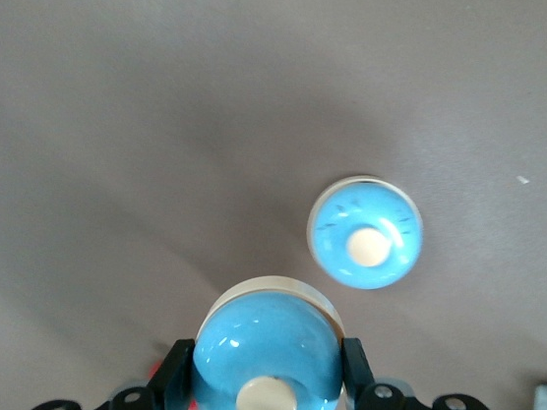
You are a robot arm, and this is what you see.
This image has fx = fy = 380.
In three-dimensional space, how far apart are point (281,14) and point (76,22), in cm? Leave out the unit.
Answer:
12.9
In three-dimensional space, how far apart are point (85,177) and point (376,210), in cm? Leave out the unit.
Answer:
19.0
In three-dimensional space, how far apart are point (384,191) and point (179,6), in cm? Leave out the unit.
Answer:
16.0
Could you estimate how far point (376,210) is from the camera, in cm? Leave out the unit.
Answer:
18.9
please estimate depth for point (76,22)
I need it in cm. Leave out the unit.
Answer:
24.2
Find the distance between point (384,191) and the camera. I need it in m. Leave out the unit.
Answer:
0.198
